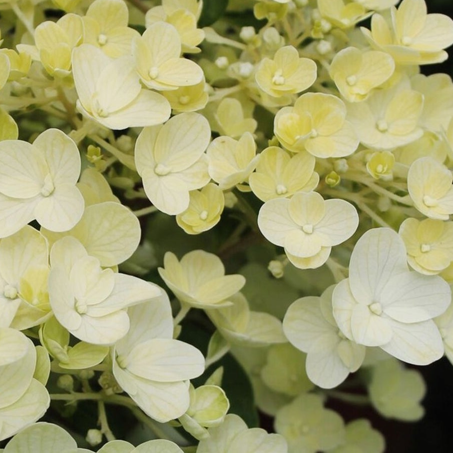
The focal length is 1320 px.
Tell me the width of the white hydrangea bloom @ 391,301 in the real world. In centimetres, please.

3.7 centimetres

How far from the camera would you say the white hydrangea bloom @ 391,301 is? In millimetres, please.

354 millimetres

